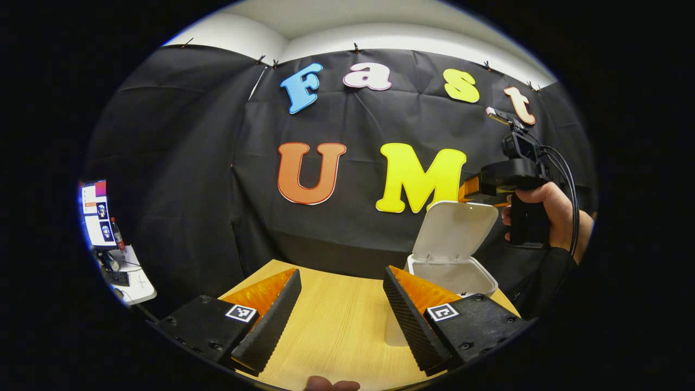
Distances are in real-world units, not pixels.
Determine the distance from the spot at column 221, row 284 to the spot at column 315, row 185. A rough figure will do.
Just about 0.80m.
Determine the distance from the spot at column 423, row 285 to the spot at column 244, row 120. A rough figure will do.
Just about 0.97m.
Determine the distance from the spot at column 430, row 134 to the spot at column 314, row 290. A rough figure will do.
Just about 0.84m.
